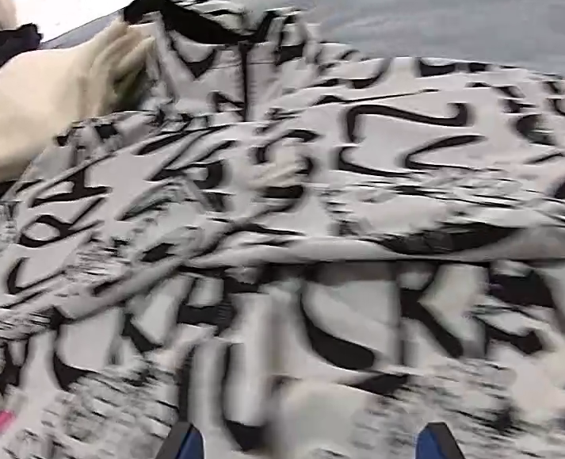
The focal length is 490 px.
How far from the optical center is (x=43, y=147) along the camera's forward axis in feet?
1.723

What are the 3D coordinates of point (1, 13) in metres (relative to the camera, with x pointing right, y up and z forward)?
(-0.944, 0.764, 1.333)

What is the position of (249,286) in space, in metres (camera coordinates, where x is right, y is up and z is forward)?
(-0.020, -0.034, 0.292)

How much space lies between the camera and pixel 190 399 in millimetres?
204

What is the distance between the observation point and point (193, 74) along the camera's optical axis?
0.519 m

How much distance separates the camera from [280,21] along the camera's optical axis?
0.555 m

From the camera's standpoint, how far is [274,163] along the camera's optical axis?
36.4 centimetres

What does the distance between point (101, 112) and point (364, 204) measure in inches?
15.22

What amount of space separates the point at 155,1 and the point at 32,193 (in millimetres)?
271

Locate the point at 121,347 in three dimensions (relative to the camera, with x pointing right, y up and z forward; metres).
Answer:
(-0.102, -0.072, 0.289)

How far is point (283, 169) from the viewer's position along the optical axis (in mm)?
356

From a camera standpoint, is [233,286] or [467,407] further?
[233,286]

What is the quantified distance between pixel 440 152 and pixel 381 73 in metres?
0.165

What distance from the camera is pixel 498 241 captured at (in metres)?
0.244

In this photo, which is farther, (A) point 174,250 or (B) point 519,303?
(A) point 174,250

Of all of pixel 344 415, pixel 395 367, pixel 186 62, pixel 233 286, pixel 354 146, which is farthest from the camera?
pixel 186 62

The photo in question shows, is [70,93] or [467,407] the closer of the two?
[467,407]

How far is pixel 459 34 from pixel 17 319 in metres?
0.545

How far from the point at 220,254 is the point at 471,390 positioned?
17.6 cm

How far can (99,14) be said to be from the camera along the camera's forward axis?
1374mm

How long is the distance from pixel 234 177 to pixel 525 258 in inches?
8.39

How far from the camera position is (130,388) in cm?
22.3

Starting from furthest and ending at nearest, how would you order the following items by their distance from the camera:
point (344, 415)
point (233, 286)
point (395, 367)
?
point (233, 286), point (395, 367), point (344, 415)
